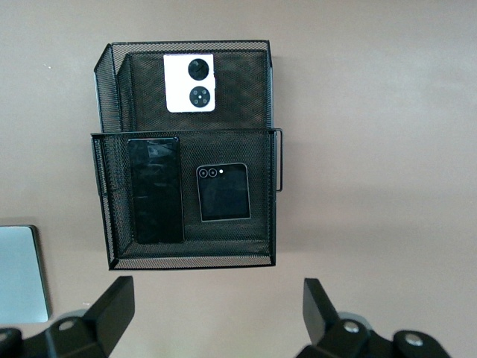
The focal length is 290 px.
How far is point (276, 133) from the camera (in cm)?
39.9
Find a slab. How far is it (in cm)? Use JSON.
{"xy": [156, 190], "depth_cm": 41.7}
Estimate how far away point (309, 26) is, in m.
0.500
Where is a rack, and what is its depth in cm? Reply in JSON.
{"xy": [187, 261], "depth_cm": 43.5}
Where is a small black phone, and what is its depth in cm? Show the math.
Position in the image: (223, 192)
Opposite edges: (221, 164), (225, 219)
Size in pixels = √((225 - 221)² + (219 - 164)²) = 55 px
Physical size ≈ 7.9 cm
Distance = focal length · physical size / size in pixels = 290 · 7.9 / 55 = 41.7 cm
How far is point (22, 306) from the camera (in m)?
0.594
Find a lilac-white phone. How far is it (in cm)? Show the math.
Position in the image: (190, 83)
Opposite edges: (188, 53), (190, 112)
Size in pixels = √((190 - 188)² + (112 - 53)²) = 59 px
Physical size ≈ 8.7 cm
Distance = focal length · physical size / size in pixels = 290 · 8.7 / 59 = 42.8 cm
